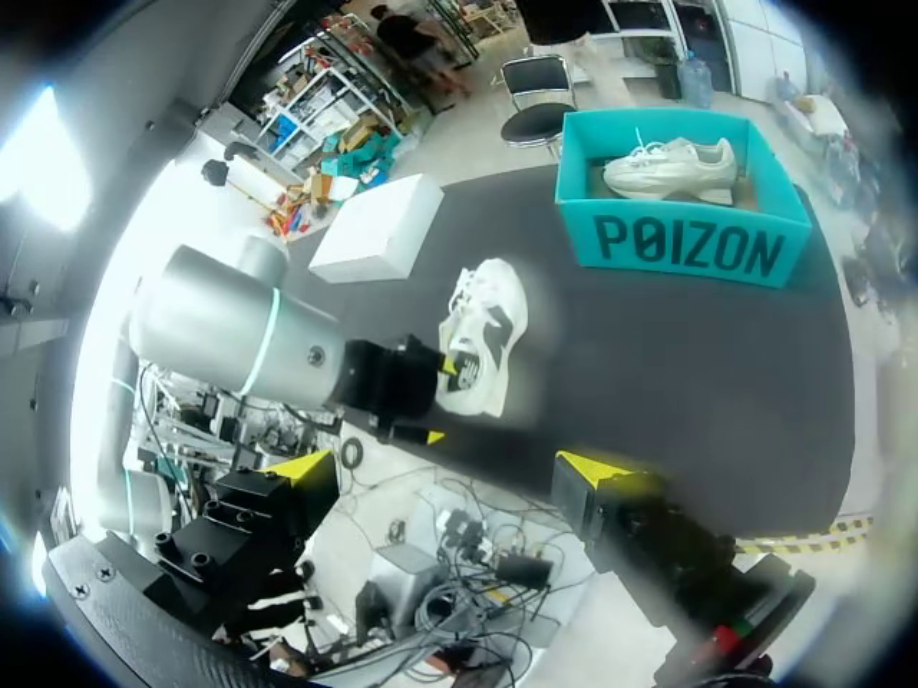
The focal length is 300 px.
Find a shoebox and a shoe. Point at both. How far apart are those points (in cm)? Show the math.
Shoebox: pixel (689, 237), depth ≈ 30.2 cm
Shoe: pixel (481, 337), depth ≈ 45.9 cm
Difference in the image plane ≈ 31.7 cm
Depth difference = 45.9 − 30.2 = 15.7 cm
Total distance = √(difference in the image plane² + depth difference²) = √(31.7² + 15.7²) = 35.4 cm
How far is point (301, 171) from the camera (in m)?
3.981
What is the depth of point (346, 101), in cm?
249.0
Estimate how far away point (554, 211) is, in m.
0.562
